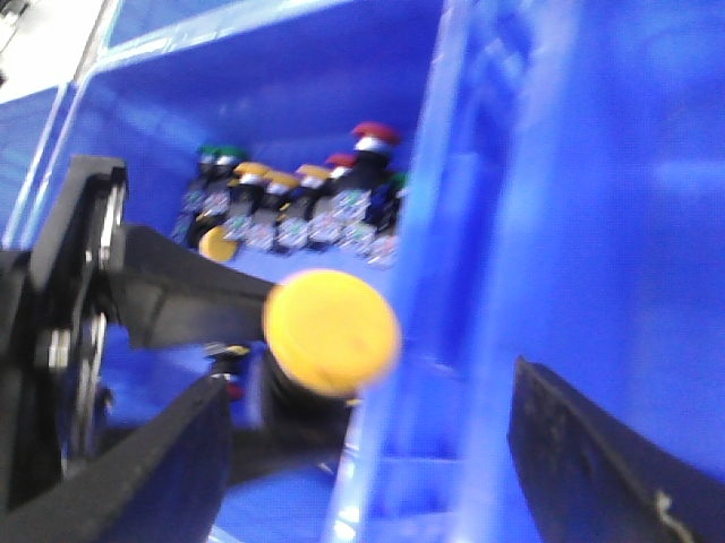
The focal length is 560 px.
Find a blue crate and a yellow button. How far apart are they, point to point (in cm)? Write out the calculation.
Blue crate: pixel (560, 121), depth ~ 23.2 cm
Yellow button: pixel (331, 328), depth ~ 15.9 cm
Difference in the image plane ~ 11.9 cm
Depth difference = 23.2 - 15.9 = 7.3 cm
Total distance = sqrt(difference in the image plane**2 + depth difference**2) = sqrt(11.9**2 + 7.3**2) = 14.0 cm
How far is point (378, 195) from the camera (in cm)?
43.7
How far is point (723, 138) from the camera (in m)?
0.341
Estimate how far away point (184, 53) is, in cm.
45.8
